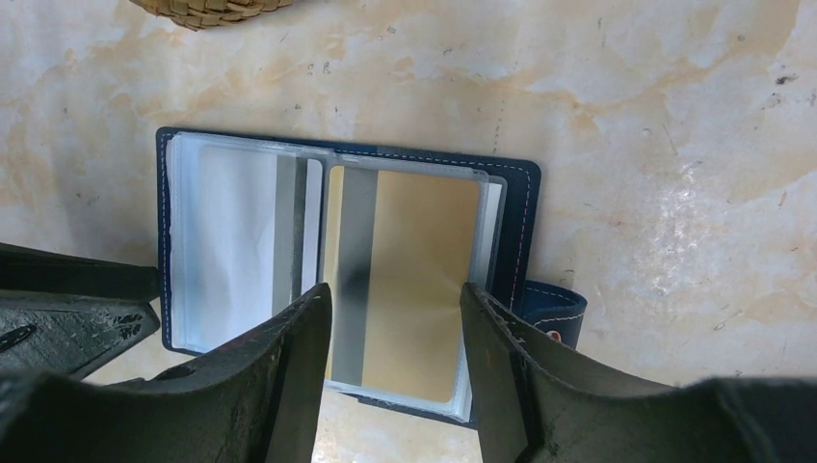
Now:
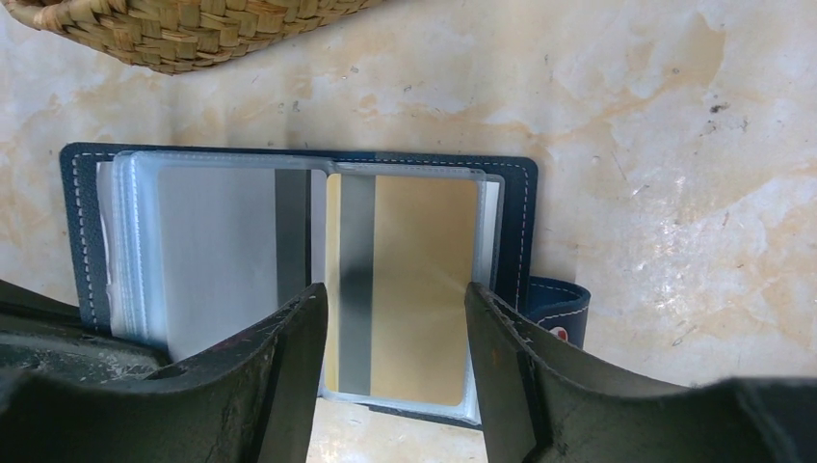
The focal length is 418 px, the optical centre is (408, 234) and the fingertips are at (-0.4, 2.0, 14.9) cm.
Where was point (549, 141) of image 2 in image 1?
[597, 111]
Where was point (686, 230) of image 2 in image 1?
[739, 209]
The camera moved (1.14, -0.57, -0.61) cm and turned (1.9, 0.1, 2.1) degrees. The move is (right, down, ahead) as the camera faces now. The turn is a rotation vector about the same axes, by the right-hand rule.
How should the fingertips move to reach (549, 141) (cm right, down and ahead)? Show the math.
In image 1: (597, 111)
Lens distortion: small
Corrected for the turn = (597, 111) rotated by (-1.9, -0.1, -2.1) degrees = (590, 119)
Parallax in x = 590 - 549 = 41 px
Pixels from centre = 590 - 408 = 182 px
Depth = (focal length * move right - pixels from centre * move ahead) / parallax = (418 * 1.14 - 182 * (-0.61)) / 41 = (476.52 - (-111.02)) / 41 = 587.54 / 41 = 14.3 cm
Right of the camera = (x - centre x) * depth / focal length = (549 - 408) * 14.3 / 418 = 4.8 cm
Down from the camera = (y - centre y) * depth / focal length = (141 - 234) * 14.3 / 418 = -3.2 cm
From the fingertips = (right, down, depth) - fingertips = (4.8, -3.2, 14.3) - (-0.4, 2.0, 14.9) = (5.2, -5.2, -0.6) cm
Is that point where the fingertips would close? no
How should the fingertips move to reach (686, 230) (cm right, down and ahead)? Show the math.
In image 1: (739, 209)
Lens distortion: small
Corrected for the turn = (739, 209) rotated by (-1.9, -0.1, -2.1) degrees = (736, 211)
Parallax in x = 736 - 686 = 50 px
Pixels from centre = 736 - 408 = 328 px
Depth = (focal length * move right - pixels from centre * move ahead) / parallax = (418 * 1.14 - 328 * (-0.61)) / 50 = (476.52 - (-200.08)) / 50 = 676.6 / 50 = 13.5 cm
Right of the camera = (x - centre x) * depth / focal length = (686 - 408) * 13.5 / 418 = 9.0 cm
Down from the camera = (y - centre y) * depth / focal length = (230 - 234) * 13.5 / 418 = -0.1 cm
From the fingertips = (right, down, depth) - fingertips = (9.0, -0.1, 13.5) - (-0.4, 2.0, 14.9) = (9.4, -2.1, -1.4) cm
Is that point where the fingertips would close? no
